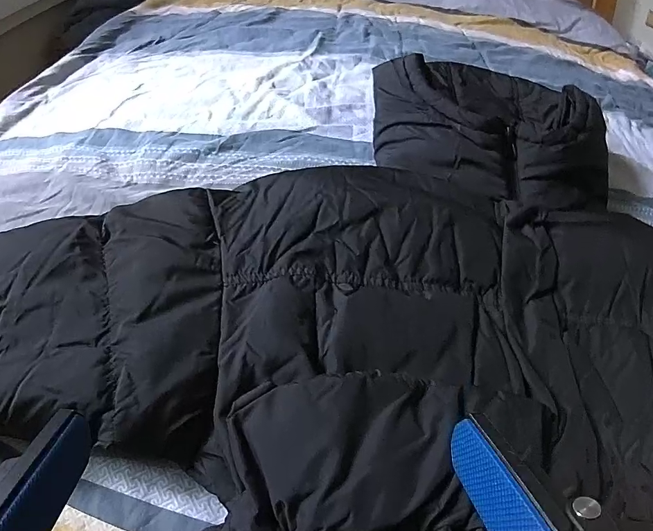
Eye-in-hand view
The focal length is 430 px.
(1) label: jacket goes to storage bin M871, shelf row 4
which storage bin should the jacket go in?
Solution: bin M871
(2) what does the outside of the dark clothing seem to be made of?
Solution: it looks like a smooth synthetic fabric, maybe nylon or polyester.
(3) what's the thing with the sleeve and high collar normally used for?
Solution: keeping warm in cold weather
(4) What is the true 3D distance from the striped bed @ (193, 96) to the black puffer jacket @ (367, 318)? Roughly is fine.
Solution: Approximately 477 mm.
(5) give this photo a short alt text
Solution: black padded jacket laid out on a striped bed
